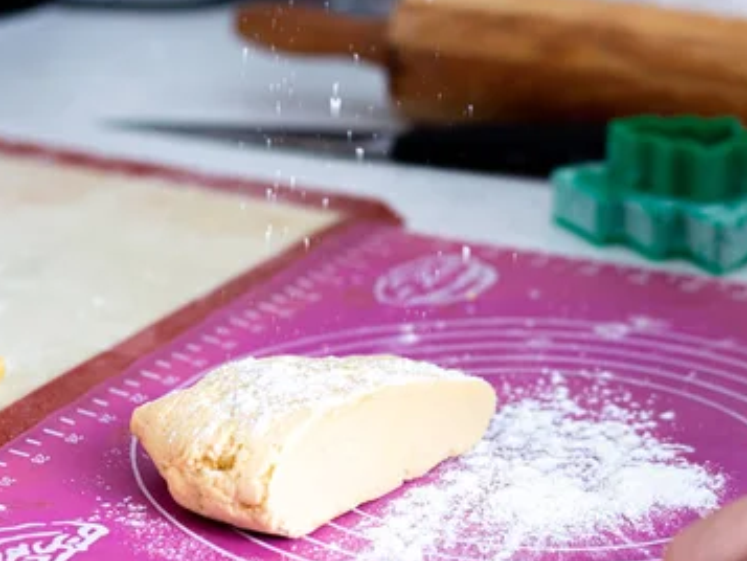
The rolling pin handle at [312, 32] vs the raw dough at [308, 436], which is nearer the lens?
raw dough
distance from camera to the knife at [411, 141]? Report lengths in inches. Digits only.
48.1
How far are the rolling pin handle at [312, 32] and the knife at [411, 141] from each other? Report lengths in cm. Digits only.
8.8
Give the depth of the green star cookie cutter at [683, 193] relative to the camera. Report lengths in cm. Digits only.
111.3
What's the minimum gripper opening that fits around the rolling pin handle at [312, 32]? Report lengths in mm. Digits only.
22
